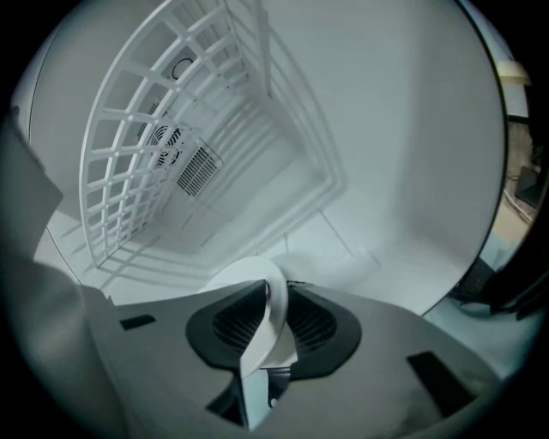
What's nearer the camera in this picture, the surface at 340,159 or the surface at 274,129?
Answer: The surface at 340,159
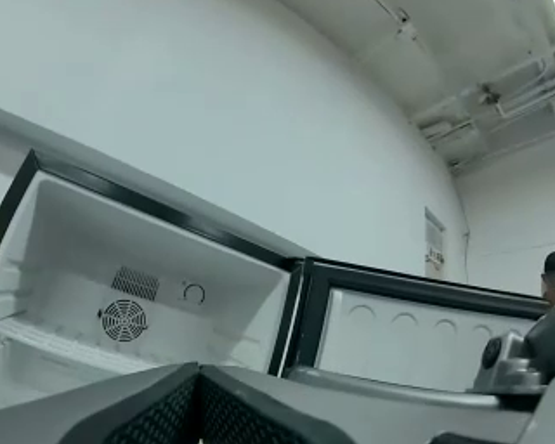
What's nearer the camera in this picture, the surface at 151,66 or the surface at 335,160?
Answer: The surface at 151,66
